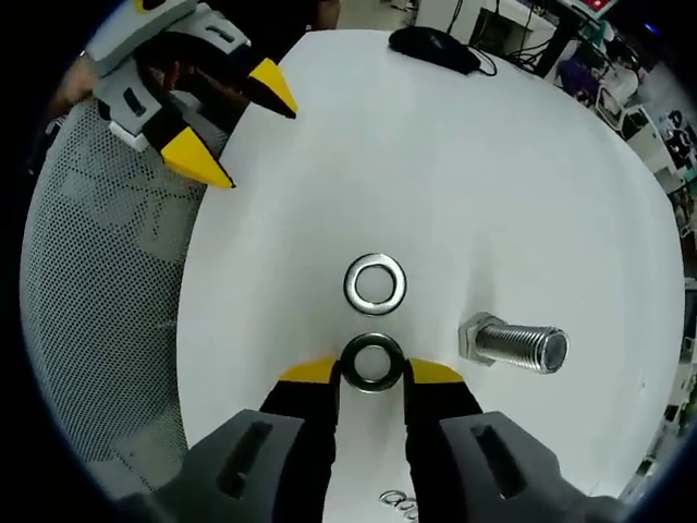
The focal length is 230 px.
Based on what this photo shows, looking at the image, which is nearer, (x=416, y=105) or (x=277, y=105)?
(x=277, y=105)

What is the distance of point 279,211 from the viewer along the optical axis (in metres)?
0.14

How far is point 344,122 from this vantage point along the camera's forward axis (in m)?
0.16

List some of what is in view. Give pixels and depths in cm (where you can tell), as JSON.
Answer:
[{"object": "round white table", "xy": [523, 165], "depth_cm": 15.3}, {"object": "dark grey metal washer", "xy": [373, 363], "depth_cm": 12.4}, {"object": "black computer mouse", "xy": [433, 49]}, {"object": "black mesh chair", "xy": [98, 316]}]

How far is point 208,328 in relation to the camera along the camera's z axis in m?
0.13

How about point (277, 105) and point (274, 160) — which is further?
point (274, 160)

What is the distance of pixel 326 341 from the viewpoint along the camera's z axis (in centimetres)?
12.6

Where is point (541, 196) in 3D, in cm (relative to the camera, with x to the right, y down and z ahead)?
(15.5, -5.5, 14.7)

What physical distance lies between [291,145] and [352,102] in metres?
0.07

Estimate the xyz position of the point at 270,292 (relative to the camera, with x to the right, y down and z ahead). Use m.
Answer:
(-0.056, 0.020, 0.133)

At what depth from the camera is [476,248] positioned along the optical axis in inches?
5.42

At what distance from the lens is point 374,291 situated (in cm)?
13.2

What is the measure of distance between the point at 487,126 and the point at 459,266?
0.461 feet

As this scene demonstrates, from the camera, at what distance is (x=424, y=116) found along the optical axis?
162 mm

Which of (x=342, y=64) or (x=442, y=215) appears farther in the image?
(x=342, y=64)

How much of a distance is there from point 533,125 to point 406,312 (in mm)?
245

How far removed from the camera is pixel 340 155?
0.15 metres

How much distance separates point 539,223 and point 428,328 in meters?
0.12
